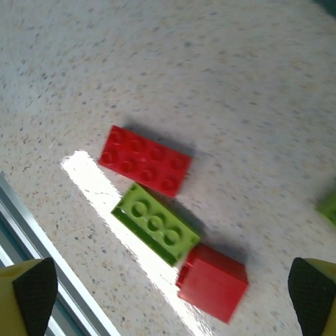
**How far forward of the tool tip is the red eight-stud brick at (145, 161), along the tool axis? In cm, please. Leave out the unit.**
11

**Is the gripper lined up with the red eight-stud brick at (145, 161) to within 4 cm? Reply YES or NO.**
YES

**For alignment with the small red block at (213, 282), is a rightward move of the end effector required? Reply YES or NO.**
YES

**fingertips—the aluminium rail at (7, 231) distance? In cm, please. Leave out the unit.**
22

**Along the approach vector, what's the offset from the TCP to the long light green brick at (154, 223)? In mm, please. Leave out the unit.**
101

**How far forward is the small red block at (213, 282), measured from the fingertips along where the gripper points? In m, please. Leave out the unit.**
0.06

